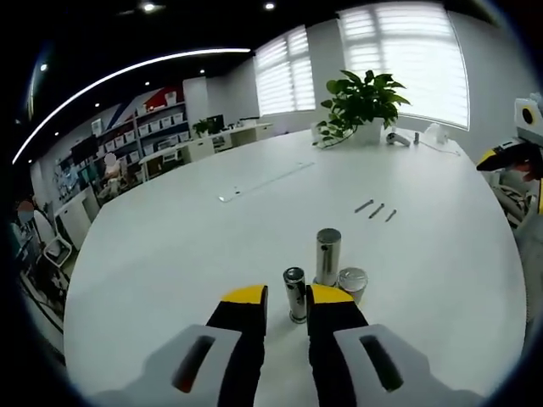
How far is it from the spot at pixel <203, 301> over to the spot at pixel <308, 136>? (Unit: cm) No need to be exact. 100
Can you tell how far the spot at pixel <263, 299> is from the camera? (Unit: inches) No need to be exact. 4
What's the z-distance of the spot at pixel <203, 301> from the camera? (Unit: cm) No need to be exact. 16
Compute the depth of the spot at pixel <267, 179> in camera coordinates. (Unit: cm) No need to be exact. 44
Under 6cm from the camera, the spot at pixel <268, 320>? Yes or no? no
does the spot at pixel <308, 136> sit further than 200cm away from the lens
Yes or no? no
